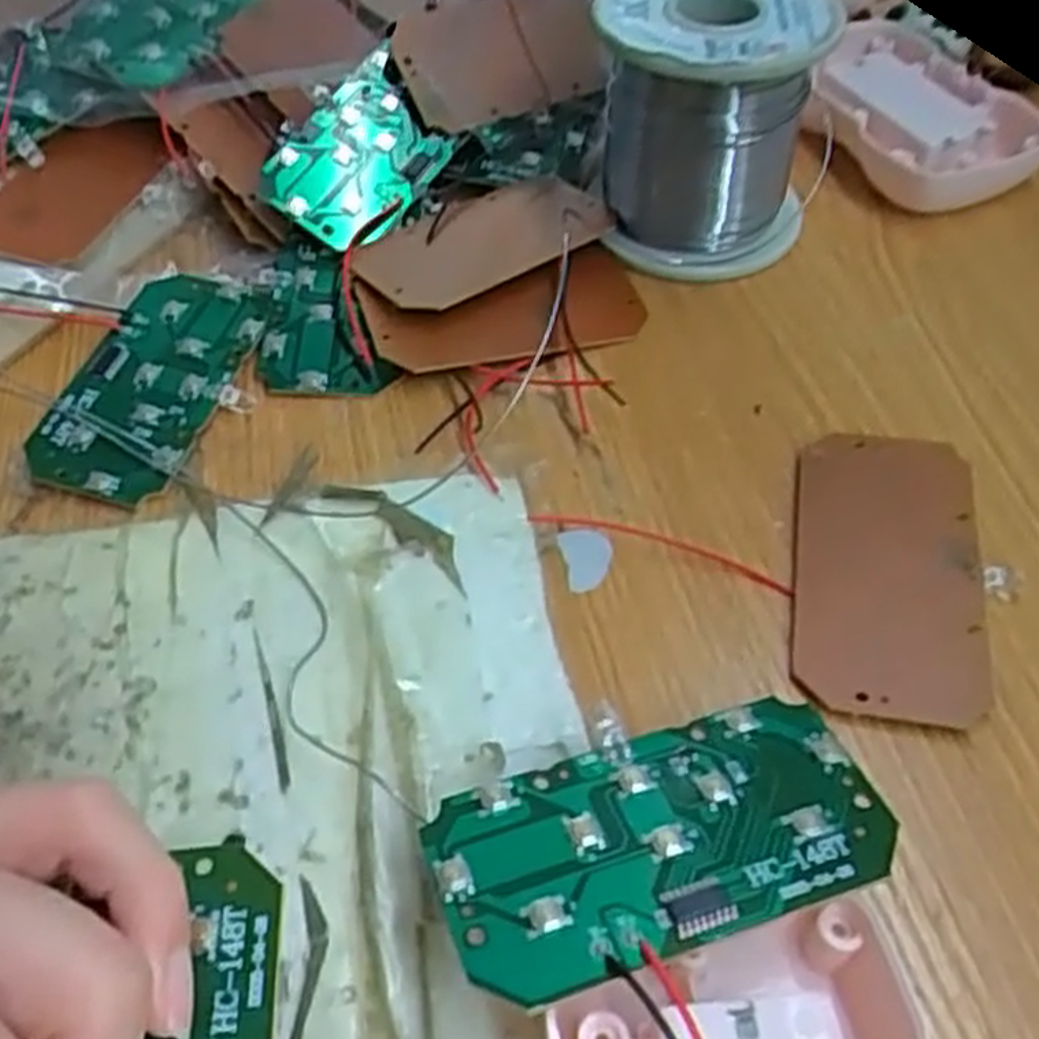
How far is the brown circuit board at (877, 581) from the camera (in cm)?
23.0
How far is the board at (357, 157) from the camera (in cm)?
30.8
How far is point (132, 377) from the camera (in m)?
0.268
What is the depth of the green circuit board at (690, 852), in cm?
17.5
